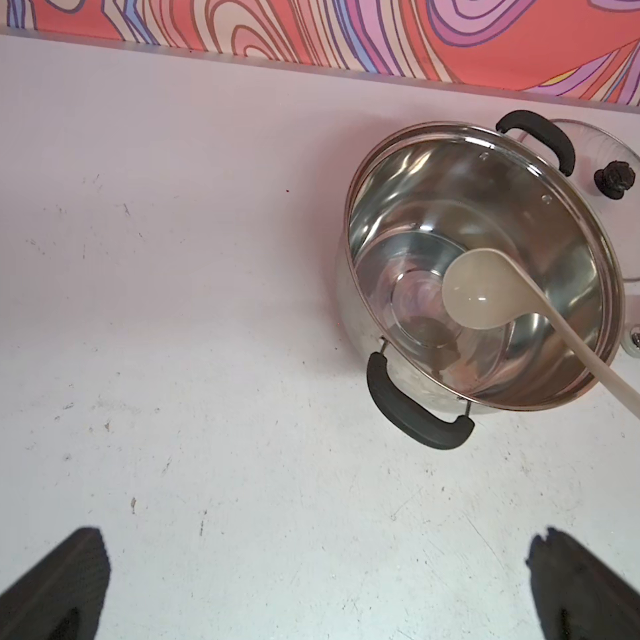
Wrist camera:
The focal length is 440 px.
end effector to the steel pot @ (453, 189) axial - 40.8 cm
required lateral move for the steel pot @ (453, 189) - right
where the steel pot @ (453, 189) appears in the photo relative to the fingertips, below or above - above
